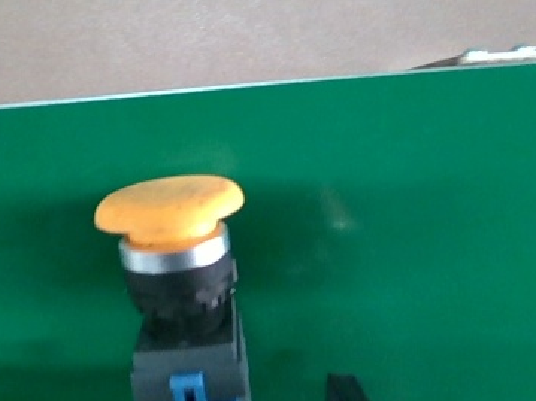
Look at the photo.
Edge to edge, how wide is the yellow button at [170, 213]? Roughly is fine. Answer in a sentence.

I'd say 0.04 metres.

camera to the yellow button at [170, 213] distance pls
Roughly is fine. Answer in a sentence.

The camera is 0.15 metres from the yellow button at [170, 213].

